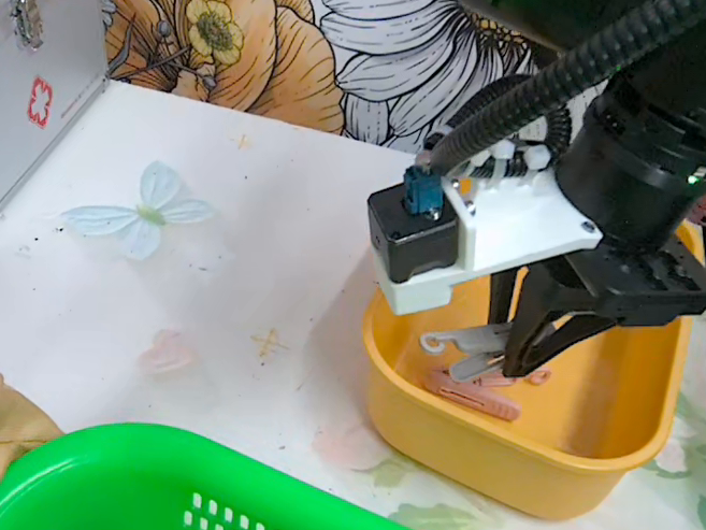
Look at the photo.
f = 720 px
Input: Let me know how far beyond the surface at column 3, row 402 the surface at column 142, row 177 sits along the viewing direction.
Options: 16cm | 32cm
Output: 32cm
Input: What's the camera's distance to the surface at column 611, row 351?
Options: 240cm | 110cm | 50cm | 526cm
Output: 50cm
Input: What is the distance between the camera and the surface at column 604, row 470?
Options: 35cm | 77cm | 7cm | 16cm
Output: 35cm
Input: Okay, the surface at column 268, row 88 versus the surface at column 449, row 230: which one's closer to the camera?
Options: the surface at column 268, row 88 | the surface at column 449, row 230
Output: the surface at column 449, row 230
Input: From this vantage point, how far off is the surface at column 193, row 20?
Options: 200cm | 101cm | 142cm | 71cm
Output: 71cm
